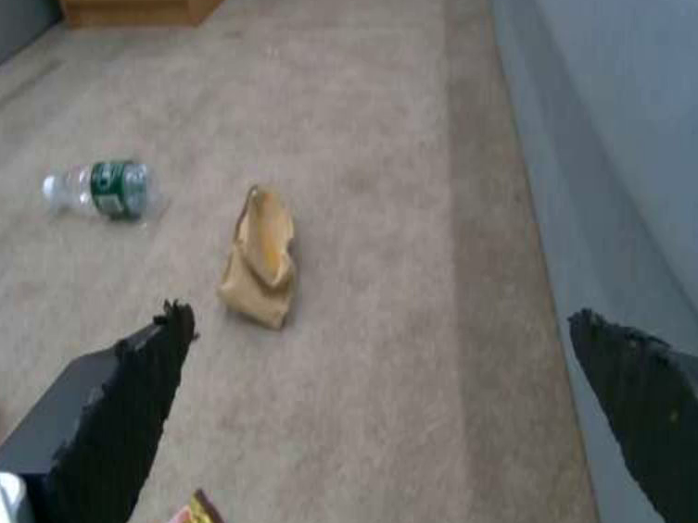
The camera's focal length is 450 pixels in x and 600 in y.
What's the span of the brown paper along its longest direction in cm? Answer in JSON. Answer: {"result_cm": 15.1}
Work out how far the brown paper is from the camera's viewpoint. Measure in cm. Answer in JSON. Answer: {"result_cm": 50.9}
